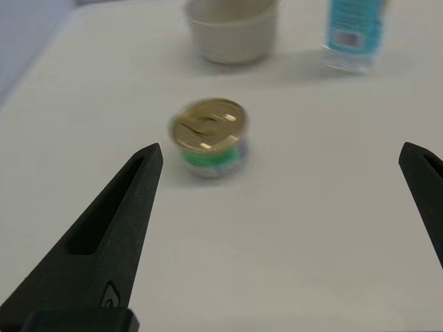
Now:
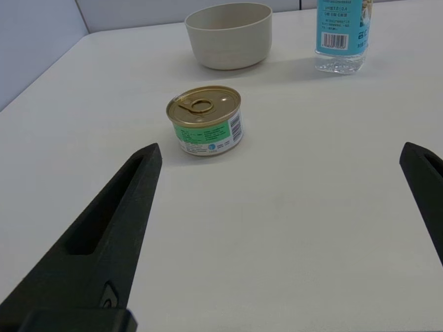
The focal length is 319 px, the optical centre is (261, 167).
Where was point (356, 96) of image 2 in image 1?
[368, 103]
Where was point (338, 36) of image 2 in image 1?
[351, 35]
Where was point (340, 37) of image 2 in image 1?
[353, 36]
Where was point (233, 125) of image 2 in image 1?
[239, 145]
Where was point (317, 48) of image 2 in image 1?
[328, 43]
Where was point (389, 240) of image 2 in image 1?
[396, 284]
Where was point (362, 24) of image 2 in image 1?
[377, 22]
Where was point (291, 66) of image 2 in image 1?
[298, 60]
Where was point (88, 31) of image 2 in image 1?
[77, 3]
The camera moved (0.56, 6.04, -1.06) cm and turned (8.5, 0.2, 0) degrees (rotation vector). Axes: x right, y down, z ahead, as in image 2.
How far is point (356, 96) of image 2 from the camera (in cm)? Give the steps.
In image 1: (368, 103)
Lens distortion: small
Without the rotation = (368, 103) rotated by (-8.5, -0.2, 0) degrees = (365, 151)
Shift in y = 151 - 96 = 55 px
Pixels from centre = 151 - 167 = -16 px
Depth = (focal length * move down - pixels from centre * move ahead) / shift = (319 * 6.04 - (-16) * (-1.06)) / 55 = (1926.76 - 16.96) / 55 = 1909.8 / 55 = 34.7 cm
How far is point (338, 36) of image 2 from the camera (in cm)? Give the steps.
In image 1: (351, 35)
Lens distortion: small
Without the rotation = (351, 35) rotated by (-8.5, -0.2, 0) degrees = (346, 88)
Shift in y = 88 - 36 = 52 px
Pixels from centre = 88 - 167 = -79 px
Depth = (focal length * move down - pixels from centre * move ahead) / shift = (319 * 6.04 - (-79) * (-1.06)) / 52 = (1926.76 - 83.74) / 52 = 1843.02 / 52 = 35.4 cm
